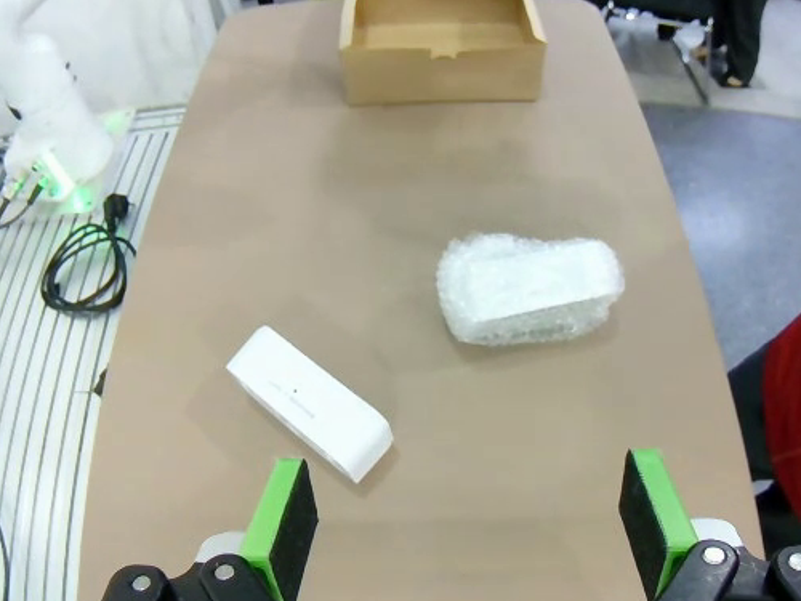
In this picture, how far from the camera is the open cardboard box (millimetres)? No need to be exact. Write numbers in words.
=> Seven hundred eighty-five millimetres.
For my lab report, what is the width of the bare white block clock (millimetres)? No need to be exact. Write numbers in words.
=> Fifty-two millimetres.
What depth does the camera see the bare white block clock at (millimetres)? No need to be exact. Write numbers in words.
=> Four hundred seventeen millimetres.
